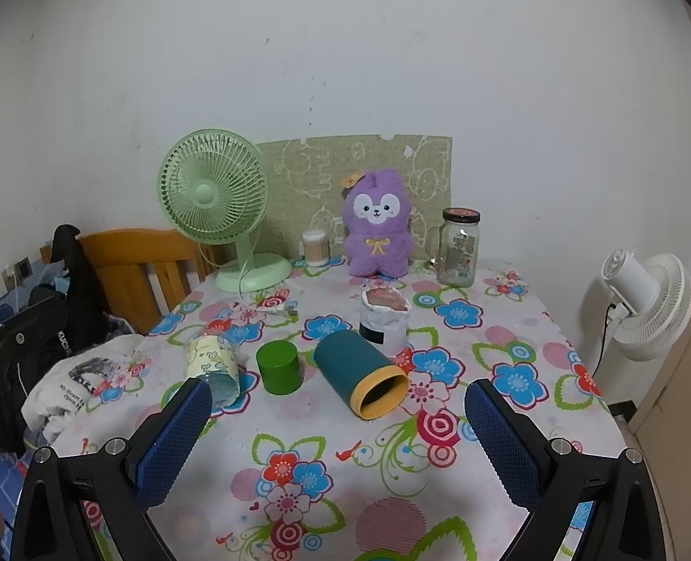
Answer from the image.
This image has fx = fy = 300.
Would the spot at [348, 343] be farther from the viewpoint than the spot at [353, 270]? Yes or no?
no
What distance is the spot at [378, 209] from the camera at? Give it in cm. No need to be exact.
58
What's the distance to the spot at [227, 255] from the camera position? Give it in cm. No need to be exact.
75
